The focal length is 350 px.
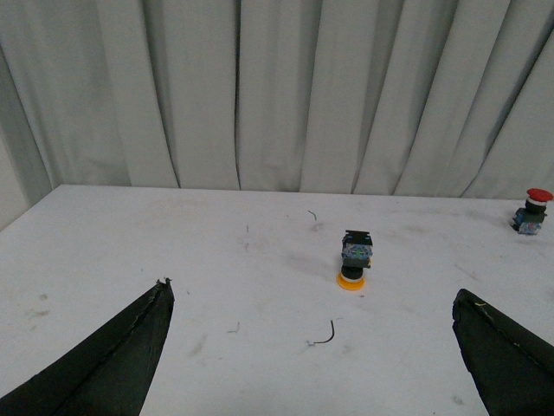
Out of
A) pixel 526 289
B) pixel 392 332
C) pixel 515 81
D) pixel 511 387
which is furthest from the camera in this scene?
pixel 515 81

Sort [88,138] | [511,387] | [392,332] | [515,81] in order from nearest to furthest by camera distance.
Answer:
1. [511,387]
2. [392,332]
3. [515,81]
4. [88,138]

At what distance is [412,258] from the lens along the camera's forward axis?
543 millimetres

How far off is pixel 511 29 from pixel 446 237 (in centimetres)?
33.4

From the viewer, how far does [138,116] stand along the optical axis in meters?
0.599

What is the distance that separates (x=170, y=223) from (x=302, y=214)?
0.777 feet

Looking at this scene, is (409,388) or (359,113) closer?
(409,388)

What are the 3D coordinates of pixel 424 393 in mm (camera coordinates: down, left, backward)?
(185, -151, -351)

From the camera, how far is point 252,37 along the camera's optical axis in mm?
527

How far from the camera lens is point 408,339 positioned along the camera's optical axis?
0.407 m

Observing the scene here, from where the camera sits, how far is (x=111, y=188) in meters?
0.701

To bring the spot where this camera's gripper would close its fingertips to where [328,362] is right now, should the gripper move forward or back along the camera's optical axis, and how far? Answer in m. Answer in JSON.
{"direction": "forward", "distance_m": 0.275}

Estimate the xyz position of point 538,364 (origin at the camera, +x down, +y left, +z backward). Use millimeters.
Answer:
(31, -54, -71)

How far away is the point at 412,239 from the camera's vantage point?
1.924 ft

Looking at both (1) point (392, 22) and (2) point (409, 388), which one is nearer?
(2) point (409, 388)

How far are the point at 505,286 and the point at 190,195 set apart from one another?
55.6 cm

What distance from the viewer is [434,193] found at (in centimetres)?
70.8

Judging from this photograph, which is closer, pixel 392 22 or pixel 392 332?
pixel 392 332

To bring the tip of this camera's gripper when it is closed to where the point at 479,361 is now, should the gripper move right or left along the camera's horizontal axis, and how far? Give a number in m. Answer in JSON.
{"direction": "right", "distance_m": 0.043}

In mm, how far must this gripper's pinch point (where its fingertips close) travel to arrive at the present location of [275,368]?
303

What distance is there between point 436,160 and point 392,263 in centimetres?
24.7

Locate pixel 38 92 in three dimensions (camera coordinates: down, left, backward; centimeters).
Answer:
(-20.7, 41.0, -58.7)

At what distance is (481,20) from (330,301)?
1.513 ft

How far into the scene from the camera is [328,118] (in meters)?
0.598

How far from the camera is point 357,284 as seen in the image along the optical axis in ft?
1.555

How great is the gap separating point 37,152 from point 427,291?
71.4 cm

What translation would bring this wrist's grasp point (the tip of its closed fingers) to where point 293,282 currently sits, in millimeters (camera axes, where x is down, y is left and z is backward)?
(77, -13, -382)
